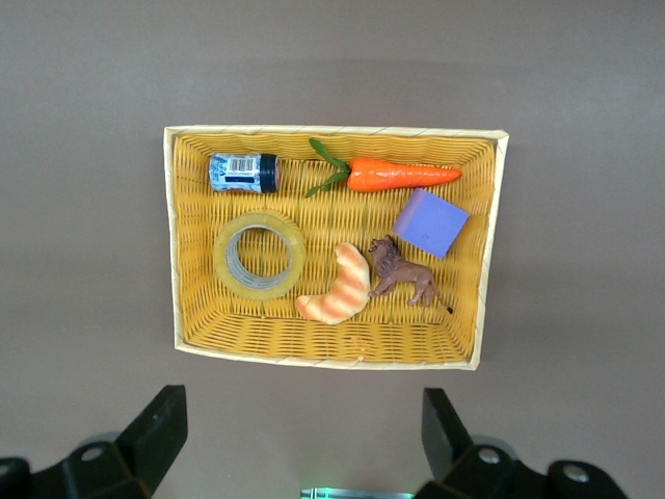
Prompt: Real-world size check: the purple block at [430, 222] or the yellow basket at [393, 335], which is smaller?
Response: The purple block

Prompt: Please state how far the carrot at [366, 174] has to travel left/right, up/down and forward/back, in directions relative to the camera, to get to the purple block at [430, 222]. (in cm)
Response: Right: 7.3 cm / down: 5.9 cm / back: 1.6 cm

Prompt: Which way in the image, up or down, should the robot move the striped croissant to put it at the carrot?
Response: Up

